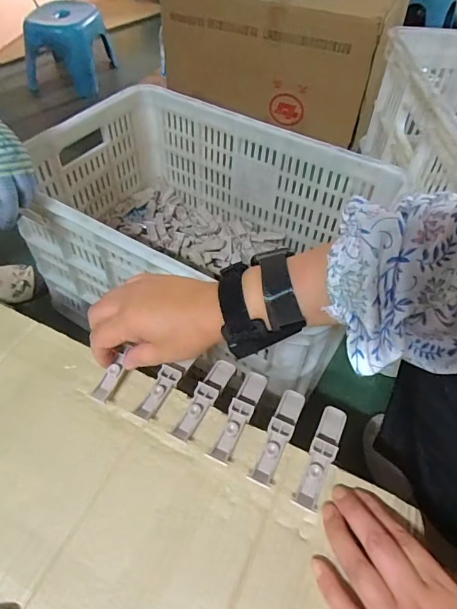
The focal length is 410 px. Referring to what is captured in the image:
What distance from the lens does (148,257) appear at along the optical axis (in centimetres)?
47.8

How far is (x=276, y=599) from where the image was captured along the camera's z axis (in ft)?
0.938

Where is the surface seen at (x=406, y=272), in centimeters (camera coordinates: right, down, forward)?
(11.5, -2.1, 26.6)

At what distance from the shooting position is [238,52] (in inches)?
44.48

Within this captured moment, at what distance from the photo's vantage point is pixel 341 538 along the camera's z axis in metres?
0.295

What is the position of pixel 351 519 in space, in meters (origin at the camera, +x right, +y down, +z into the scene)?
(0.090, 0.158, 0.301)

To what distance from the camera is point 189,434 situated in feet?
1.160

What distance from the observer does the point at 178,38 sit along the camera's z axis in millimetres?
1177

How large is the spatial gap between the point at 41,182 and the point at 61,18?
1056 millimetres

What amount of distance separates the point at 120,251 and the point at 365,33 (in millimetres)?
889

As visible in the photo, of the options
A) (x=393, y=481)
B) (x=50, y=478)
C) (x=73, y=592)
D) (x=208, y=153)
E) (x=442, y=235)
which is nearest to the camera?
(x=442, y=235)

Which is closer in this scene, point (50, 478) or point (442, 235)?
point (442, 235)

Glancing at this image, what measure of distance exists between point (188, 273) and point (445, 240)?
0.914 feet

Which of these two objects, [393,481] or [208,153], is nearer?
[393,481]

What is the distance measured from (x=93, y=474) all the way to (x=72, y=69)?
150.4 cm

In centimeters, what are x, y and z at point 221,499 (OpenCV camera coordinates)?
(-0.6, 15.5, 32.6)

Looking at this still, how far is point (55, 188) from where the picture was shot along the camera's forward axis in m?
0.692

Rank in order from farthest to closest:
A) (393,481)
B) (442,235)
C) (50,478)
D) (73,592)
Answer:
(393,481) > (50,478) > (73,592) > (442,235)

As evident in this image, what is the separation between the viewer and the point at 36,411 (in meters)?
0.366

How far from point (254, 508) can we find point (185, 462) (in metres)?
0.067

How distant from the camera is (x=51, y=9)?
1409mm

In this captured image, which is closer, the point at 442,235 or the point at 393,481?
the point at 442,235

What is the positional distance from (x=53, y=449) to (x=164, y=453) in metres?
0.093
